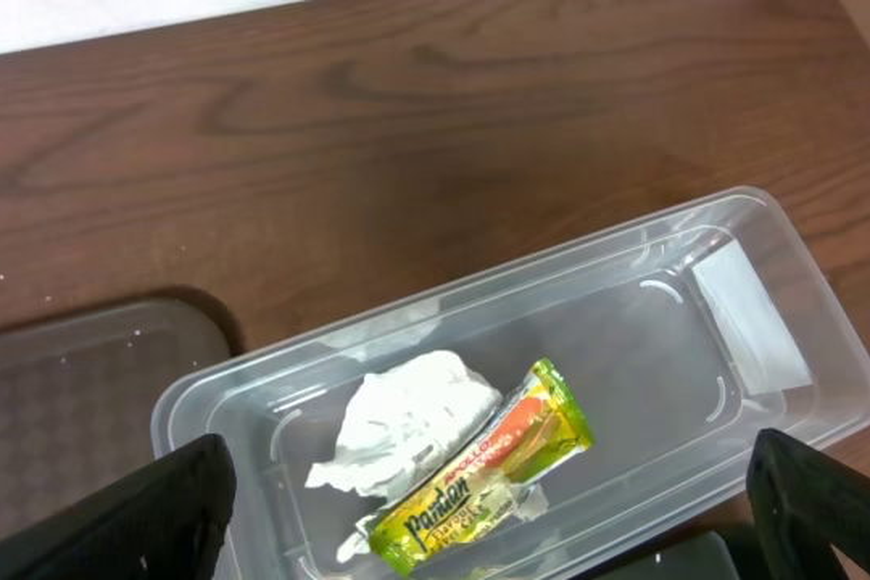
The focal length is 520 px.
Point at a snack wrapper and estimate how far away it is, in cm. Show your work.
Position in the image: (537, 432)
Edge pixels: (459, 453), (514, 508)
Apparent span = √((514 - 459)² + (508 - 453)²) = 78 px
Physical span ≈ 4.2 cm
Depth = focal length · physical span / apparent span = 520 · 4.2 / 78 = 28.0 cm
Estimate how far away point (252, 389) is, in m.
0.253
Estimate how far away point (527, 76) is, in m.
0.404
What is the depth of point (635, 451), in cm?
32.6
